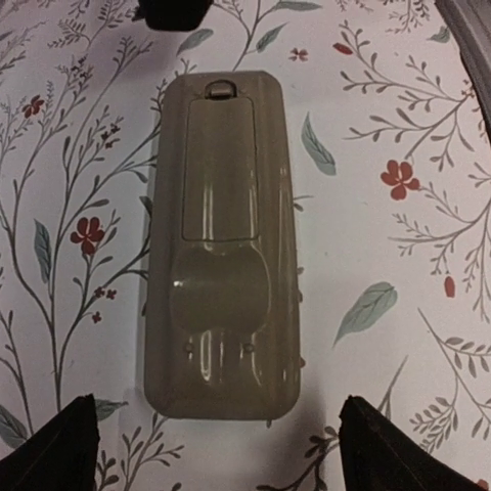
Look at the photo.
The flower-printed cloth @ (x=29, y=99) lies ahead of the gripper tips, along the gripper axis, by 119 mm.
The lateral move that lines the hand up with the flower-printed cloth is 105 mm left.
